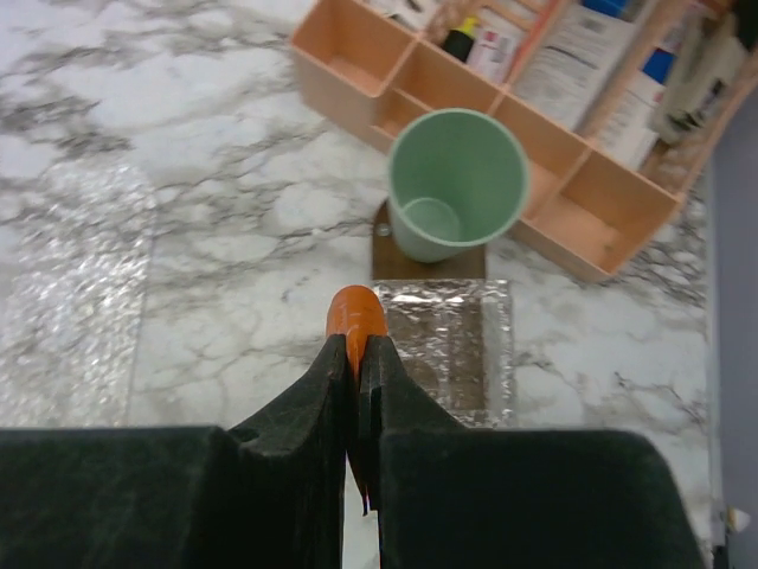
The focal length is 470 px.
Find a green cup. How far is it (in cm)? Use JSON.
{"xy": [458, 166], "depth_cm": 34.3}
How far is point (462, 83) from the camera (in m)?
0.38
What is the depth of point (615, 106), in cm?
39.3
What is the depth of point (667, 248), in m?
0.45
